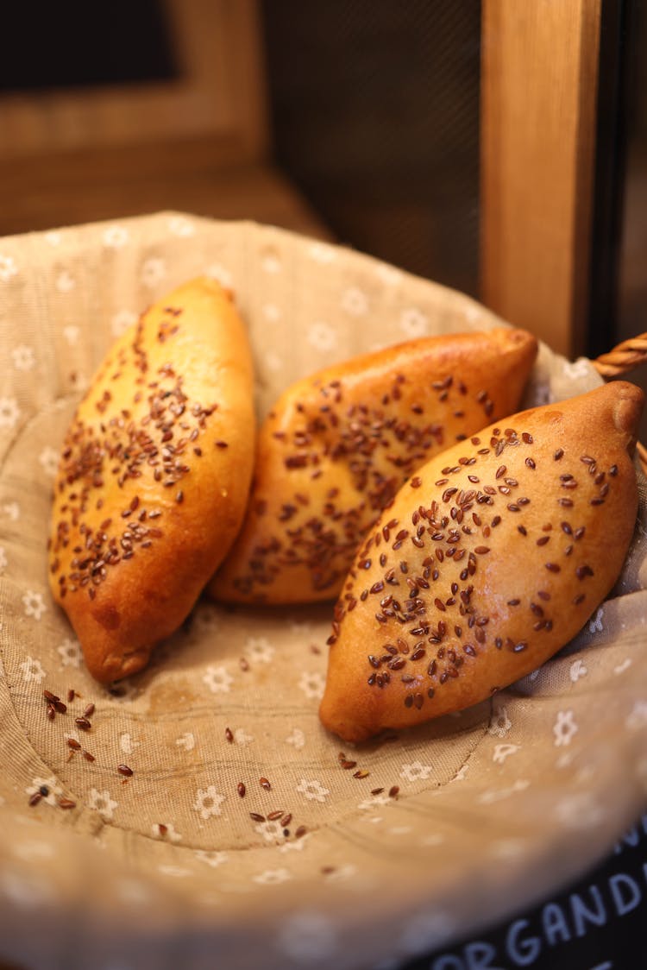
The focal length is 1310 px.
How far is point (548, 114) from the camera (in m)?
0.38
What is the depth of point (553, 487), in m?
0.32
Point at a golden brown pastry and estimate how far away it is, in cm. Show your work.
Pixel: (154, 476)
Edges: (99, 680), (207, 279)
Size in the image = √((207 - 99)² + (680 - 279)²) = 415 px
Actual size ≈ 11.5 cm
Depth = focal length × actual size / size in the image = 1310 × 11.5 / 415 = 36.3 cm
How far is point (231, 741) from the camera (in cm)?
34.5
